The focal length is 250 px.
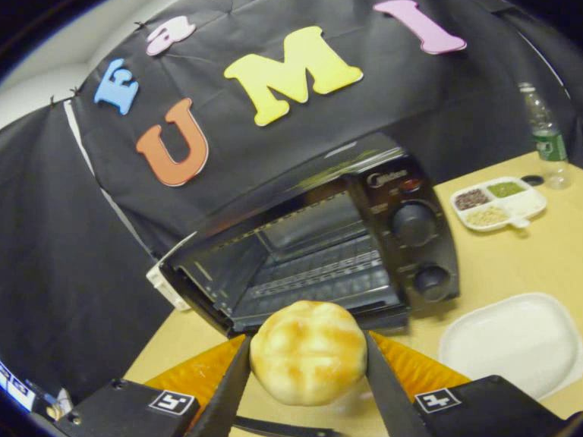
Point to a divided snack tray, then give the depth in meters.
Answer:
(499, 202), 0.319 meters

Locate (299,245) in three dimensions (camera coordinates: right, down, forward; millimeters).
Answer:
(16, 61, 489)

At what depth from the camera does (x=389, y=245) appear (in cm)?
20.5

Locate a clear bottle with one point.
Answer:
(544, 136)

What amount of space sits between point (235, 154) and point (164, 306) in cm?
77.9

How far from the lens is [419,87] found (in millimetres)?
510

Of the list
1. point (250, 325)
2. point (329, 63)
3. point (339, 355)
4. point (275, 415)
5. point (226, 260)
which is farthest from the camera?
point (329, 63)

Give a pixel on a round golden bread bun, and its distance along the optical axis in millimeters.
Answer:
(308,353), 106 millimeters

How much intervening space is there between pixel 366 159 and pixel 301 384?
0.20m

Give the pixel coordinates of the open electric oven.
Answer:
(333, 246)

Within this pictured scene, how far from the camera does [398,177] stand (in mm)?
176

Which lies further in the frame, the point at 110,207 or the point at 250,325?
the point at 110,207

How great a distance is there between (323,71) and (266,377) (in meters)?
0.76

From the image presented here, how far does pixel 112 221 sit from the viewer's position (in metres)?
0.85

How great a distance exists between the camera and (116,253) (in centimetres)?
81.7

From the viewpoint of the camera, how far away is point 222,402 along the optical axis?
0.07 m

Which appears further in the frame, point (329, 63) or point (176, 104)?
point (176, 104)

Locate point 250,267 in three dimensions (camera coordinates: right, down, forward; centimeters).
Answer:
(-7.3, 9.8, 42.2)

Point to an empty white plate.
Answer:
[512, 343]

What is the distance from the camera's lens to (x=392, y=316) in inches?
9.46

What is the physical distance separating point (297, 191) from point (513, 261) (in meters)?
0.30

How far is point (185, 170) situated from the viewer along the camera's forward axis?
786 millimetres
